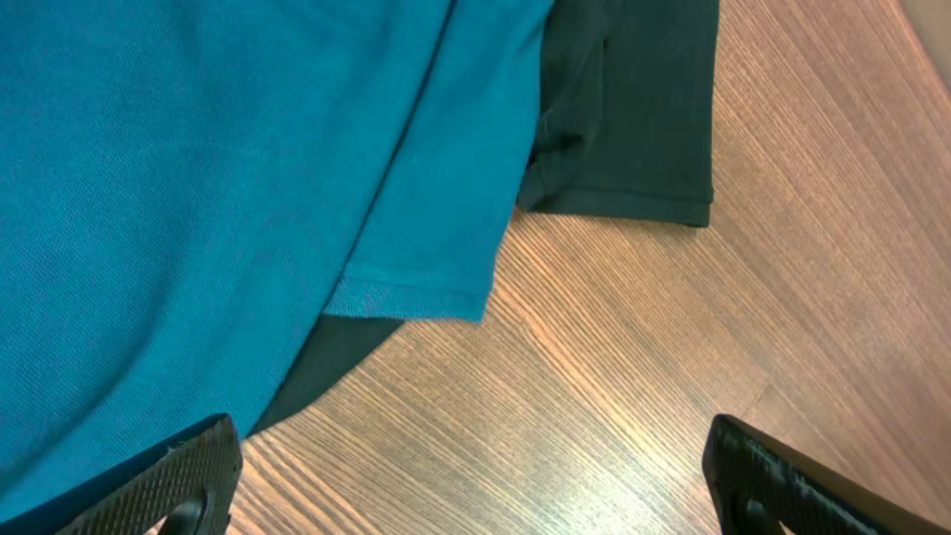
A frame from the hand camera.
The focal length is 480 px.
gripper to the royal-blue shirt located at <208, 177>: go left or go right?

left

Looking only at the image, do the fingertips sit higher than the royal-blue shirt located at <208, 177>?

no

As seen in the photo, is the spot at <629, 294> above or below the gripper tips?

above

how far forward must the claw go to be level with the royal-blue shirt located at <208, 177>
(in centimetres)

11.3 cm

